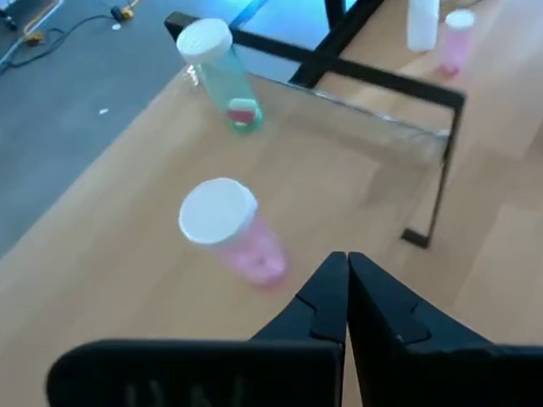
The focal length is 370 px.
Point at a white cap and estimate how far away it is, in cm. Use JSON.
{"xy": [205, 35], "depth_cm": 18.1}
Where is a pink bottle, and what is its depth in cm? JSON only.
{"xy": [223, 225], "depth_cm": 12.9}
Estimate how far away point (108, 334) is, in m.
0.18
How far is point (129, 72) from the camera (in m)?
1.99
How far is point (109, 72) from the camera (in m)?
2.03
